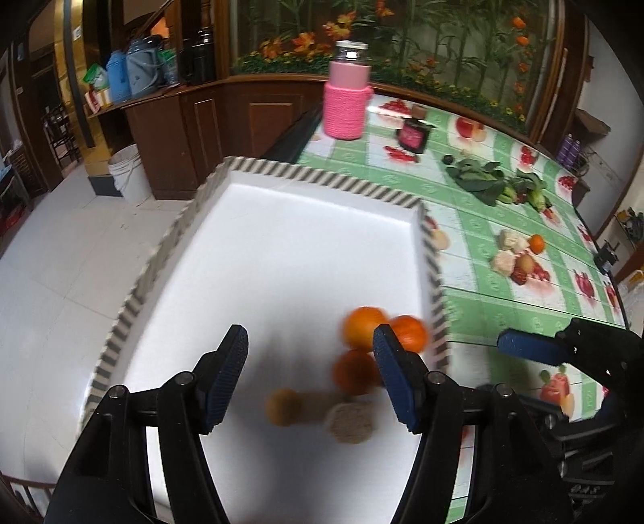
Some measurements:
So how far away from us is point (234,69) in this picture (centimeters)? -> Roughly 96.4 cm from the viewpoint.
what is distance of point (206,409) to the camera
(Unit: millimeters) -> Point (206,409) sits about 64 mm away.
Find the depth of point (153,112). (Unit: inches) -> Depth: 37.5 in.
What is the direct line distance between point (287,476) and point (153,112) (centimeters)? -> Best guess: 151.6 cm.
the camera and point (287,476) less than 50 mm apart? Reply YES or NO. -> NO
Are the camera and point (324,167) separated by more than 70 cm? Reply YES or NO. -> NO
